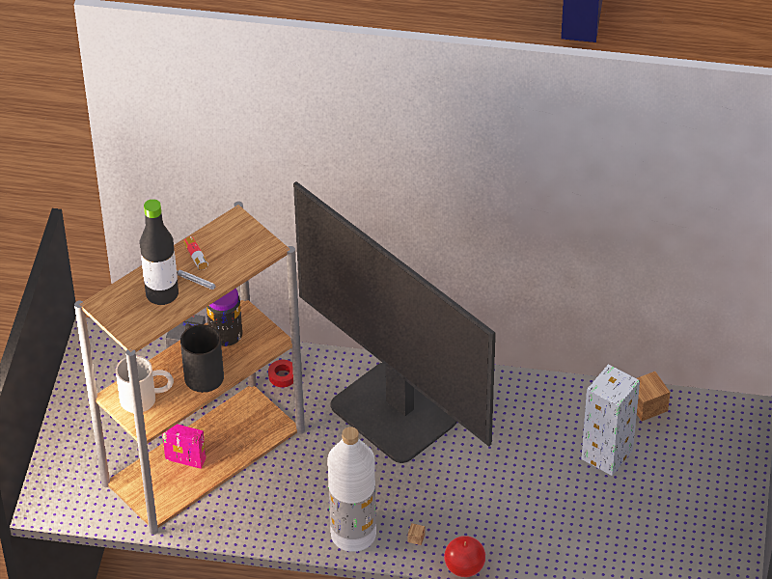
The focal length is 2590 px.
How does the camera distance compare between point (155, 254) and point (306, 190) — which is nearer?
point (155, 254)

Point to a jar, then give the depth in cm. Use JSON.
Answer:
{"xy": [226, 317], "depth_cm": 489.1}

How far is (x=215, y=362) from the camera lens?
15.868 ft

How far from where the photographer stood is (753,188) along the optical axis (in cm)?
523.0

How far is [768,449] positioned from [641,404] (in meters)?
0.266

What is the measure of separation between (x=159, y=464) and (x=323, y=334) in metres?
0.786

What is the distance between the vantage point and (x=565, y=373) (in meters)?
5.261

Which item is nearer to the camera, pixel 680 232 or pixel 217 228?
pixel 217 228

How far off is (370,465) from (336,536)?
0.218 metres

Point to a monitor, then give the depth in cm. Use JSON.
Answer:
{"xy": [398, 331], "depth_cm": 498.1}

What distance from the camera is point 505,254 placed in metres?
5.493

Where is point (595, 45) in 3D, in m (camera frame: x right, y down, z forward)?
(0.568, -0.660, 7.011)

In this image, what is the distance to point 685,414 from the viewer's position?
17.021 ft

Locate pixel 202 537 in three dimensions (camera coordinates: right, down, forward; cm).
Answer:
(-35.5, 47.8, 499.9)

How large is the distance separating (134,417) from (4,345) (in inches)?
65.22

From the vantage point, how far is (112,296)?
4695 mm

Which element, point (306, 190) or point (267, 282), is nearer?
point (306, 190)

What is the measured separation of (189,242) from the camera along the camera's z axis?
15.595 feet

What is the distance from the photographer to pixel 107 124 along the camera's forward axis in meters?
5.389
